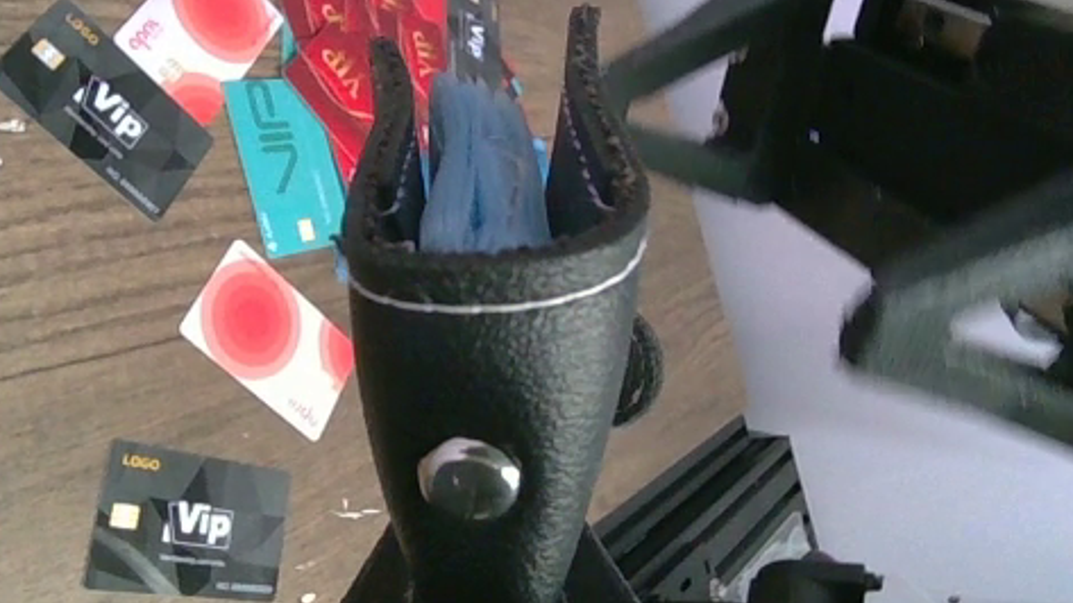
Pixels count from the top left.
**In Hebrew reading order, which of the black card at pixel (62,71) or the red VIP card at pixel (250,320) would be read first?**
the red VIP card

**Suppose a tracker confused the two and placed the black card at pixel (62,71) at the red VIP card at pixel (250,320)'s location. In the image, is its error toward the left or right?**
right

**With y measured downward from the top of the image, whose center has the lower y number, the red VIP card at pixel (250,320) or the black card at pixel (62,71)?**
the black card

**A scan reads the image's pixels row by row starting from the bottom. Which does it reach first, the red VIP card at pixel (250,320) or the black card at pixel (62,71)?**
the red VIP card

